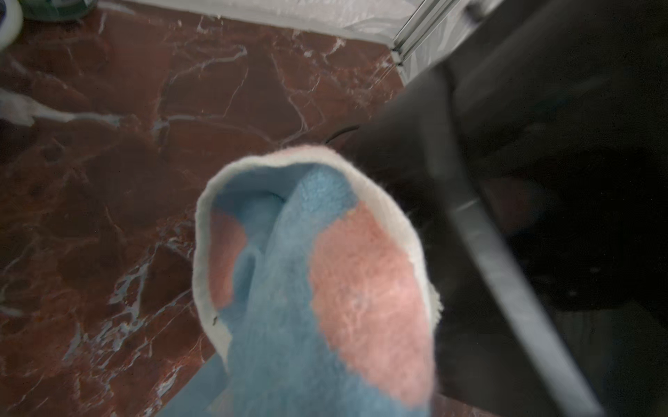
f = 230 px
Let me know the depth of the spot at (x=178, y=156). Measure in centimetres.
About 20.2 cm
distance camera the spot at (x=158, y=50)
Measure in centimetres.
About 21.6 cm
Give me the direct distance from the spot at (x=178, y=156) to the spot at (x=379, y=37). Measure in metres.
About 0.390 m
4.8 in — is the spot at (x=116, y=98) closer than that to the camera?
No
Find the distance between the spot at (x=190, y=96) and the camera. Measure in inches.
About 8.7 in
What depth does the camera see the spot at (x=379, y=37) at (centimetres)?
About 41.7 cm
